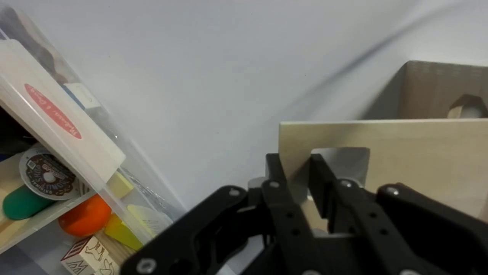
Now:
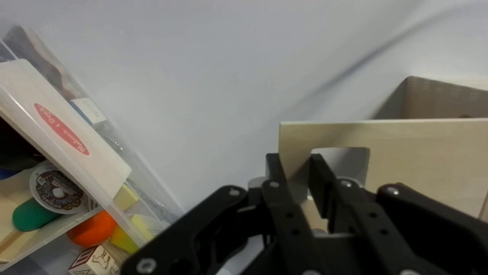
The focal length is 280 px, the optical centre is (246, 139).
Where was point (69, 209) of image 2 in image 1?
[61, 195]
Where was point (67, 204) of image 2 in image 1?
[58, 190]
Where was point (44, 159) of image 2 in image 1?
[35, 142]
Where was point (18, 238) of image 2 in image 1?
[8, 226]
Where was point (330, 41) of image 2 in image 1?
[328, 25]
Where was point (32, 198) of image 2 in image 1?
[23, 184]
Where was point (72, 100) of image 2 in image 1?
[65, 84]
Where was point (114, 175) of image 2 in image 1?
[107, 161]
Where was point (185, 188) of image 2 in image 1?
[181, 178]
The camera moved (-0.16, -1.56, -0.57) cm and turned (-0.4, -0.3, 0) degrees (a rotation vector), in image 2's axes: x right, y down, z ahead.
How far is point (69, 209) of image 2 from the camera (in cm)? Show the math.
In image 1: (61, 195)
Lens distortion: small
With the camera's turn undone = (61, 195) rotated by (0.4, 0.3, 0) degrees = (63, 193)
Disparity in y = 193 - 209 = -16 px
Pixels from centre = 193 - 139 = 54 px
Depth = (focal length * move down - pixels from centre * move ahead) / disparity = (280 * (-1.56) - 54 * (-0.57)) / (-16) = (-436.8 - (-30.78)) / (-16) = -406.02 / (-16) = 25.4 cm
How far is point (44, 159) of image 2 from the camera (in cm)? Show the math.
In image 1: (35, 142)
Lens distortion: small
With the camera's turn undone = (35, 142) rotated by (0.4, 0.3, 0) degrees = (37, 140)
Disparity in y = 140 - 159 = -19 px
Pixels from centre = 140 - 139 = 1 px
Depth = (focal length * move down - pixels from centre * move ahead) / disparity = (280 * (-1.56) - 1 * (-0.57)) / (-19) = (-436.8 - (-0.57)) / (-19) = -436.23 / (-19) = 23.0 cm
